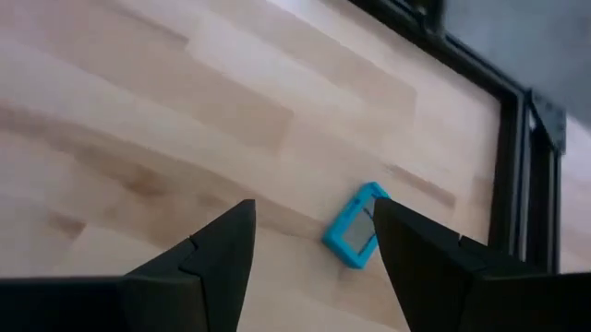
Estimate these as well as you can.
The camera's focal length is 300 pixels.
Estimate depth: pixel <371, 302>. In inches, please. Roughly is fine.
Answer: 10
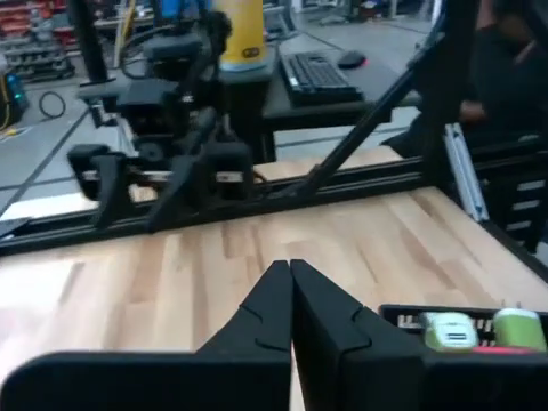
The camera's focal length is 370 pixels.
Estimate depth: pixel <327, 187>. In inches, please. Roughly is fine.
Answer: 25
